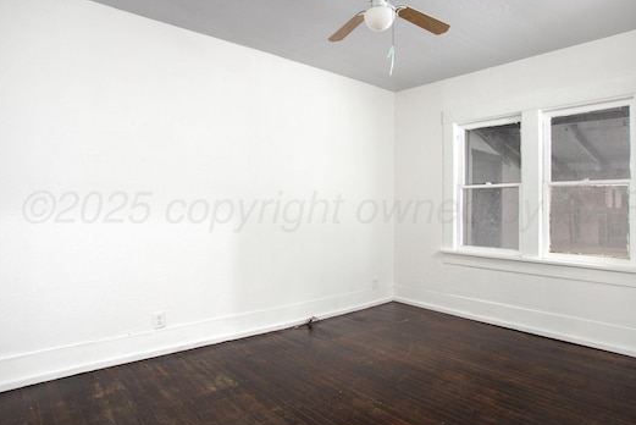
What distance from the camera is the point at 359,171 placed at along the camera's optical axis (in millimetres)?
4671

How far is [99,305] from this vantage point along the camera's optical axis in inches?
116

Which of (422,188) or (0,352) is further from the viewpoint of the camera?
(422,188)

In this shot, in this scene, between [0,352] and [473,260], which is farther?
[473,260]

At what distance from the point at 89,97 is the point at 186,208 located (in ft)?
3.60

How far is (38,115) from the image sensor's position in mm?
2728

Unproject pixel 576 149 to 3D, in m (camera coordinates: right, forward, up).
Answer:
(2.48, 3.52, 0.60)

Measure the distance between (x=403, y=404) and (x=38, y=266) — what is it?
2.67 m

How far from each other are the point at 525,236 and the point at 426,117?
184 cm

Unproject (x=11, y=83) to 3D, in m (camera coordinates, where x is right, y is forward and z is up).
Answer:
(-2.07, 2.64, 0.87)

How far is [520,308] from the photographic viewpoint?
3.81 m

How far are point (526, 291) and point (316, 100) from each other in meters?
3.00

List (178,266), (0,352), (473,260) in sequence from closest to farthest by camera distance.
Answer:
(0,352) < (178,266) < (473,260)

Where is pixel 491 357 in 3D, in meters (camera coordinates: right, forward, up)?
(1.46, 3.12, -1.22)

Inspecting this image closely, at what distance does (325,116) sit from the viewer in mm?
4323

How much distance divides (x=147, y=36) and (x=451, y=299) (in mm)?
4043

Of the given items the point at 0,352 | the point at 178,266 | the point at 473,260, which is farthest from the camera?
the point at 473,260

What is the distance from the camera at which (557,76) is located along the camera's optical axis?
3535 mm

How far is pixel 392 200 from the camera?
16.5 ft

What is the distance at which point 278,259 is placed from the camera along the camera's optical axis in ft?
12.9

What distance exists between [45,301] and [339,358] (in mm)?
2218

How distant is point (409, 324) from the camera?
13.1 ft
